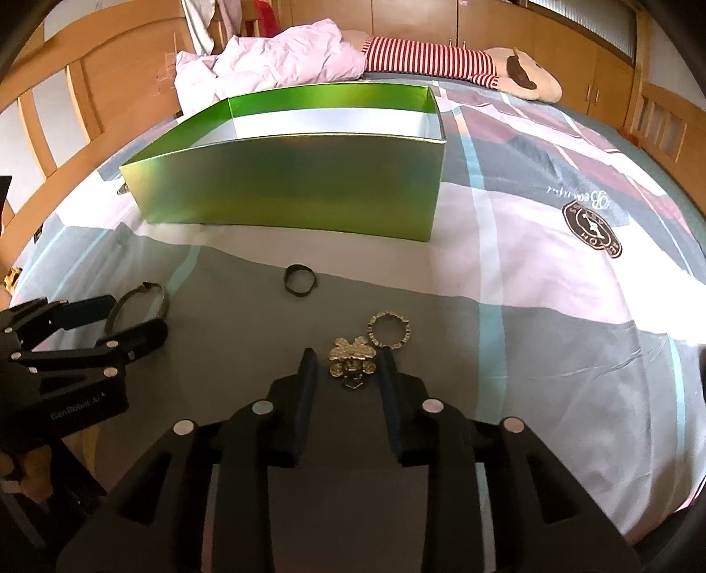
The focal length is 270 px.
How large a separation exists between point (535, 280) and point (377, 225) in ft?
0.38

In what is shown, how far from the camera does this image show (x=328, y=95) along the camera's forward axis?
0.27m

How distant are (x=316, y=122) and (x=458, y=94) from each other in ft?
1.50

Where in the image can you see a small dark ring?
[299, 280]

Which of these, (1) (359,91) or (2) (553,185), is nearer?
(2) (553,185)

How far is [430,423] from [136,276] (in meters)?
0.23

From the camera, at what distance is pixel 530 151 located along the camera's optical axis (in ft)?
0.87

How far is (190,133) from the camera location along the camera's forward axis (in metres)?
0.25

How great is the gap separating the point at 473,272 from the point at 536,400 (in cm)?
8.7

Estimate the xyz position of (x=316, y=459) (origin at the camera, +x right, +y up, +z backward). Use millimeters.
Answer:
(-14, -74, -99)

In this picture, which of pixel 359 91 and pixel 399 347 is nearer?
pixel 399 347

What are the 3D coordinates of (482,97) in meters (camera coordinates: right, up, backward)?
(0.341, 0.486, -0.506)

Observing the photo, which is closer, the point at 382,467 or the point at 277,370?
the point at 382,467

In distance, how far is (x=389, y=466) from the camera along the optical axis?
96 millimetres

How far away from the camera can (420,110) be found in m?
0.27

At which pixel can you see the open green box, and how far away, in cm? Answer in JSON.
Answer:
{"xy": [291, 185], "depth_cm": 16.2}

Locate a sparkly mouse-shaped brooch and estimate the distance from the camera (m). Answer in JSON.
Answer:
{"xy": [351, 359], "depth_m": 0.123}

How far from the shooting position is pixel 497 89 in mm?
661

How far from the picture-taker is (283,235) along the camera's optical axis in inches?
7.39

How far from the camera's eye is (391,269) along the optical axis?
16.3cm

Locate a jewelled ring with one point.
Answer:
[389, 331]
